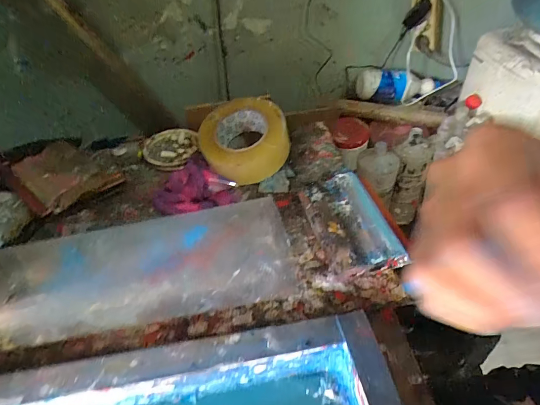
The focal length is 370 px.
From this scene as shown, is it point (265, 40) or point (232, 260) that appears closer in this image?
point (232, 260)

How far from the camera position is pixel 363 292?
41.9 cm

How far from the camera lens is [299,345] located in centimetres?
34.1

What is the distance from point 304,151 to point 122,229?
12.80 inches

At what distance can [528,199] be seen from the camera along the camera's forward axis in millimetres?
116

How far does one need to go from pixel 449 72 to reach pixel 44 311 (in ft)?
3.399

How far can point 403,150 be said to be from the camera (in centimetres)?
72.3

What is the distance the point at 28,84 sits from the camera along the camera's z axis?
872 millimetres

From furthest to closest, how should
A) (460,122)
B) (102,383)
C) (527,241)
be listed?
(460,122) → (102,383) → (527,241)

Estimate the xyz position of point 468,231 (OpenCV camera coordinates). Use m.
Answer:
(0.072, 0.011, 0.130)

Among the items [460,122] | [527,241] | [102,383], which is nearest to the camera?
[527,241]

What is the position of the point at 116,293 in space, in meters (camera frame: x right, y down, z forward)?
(-0.146, 0.087, 0.352)

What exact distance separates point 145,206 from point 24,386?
27.2cm

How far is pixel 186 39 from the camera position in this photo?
2.806 feet

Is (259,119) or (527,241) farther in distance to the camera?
(259,119)

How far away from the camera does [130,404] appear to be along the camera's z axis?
0.343 meters

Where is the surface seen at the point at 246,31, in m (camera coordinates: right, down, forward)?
(-0.052, -0.377, 0.811)

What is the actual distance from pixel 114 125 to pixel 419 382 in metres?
0.907

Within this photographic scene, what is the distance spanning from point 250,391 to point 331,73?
32.56 inches

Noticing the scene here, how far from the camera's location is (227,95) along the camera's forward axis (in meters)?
1.041

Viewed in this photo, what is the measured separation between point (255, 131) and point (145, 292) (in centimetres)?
33.1

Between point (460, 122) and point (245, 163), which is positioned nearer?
point (245, 163)

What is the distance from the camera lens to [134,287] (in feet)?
1.163
